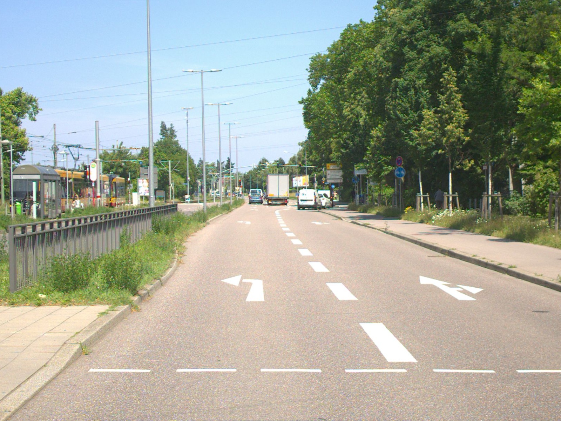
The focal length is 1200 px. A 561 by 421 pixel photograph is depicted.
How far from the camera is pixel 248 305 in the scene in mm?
15807

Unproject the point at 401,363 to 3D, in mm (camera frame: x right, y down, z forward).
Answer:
(1059, 1334, 10525)

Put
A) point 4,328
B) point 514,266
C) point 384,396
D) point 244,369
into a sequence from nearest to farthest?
point 384,396, point 244,369, point 4,328, point 514,266

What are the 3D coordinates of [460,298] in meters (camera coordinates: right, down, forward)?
(2.53, 1.22, 16.89)

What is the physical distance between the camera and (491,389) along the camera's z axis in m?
9.18

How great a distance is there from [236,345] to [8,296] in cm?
441

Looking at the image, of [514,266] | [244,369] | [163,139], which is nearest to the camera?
[244,369]

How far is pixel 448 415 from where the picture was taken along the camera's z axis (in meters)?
8.19

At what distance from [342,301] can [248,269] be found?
21.7 ft

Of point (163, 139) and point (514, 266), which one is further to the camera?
point (163, 139)

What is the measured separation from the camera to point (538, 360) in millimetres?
10702

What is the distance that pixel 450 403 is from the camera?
27.9 feet

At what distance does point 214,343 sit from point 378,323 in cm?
248

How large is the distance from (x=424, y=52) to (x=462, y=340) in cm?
4879

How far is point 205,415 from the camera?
8.00 m

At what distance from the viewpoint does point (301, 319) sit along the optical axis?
14138 mm

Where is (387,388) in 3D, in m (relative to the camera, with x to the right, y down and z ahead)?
(0.82, 1.35, 9.20)

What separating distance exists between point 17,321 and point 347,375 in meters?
4.49

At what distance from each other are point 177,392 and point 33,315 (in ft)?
16.2

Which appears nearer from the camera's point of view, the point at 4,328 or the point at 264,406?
the point at 264,406

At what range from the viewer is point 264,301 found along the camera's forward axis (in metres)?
16.4

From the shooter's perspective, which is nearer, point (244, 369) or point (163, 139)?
point (244, 369)

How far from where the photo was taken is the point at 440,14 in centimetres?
6007
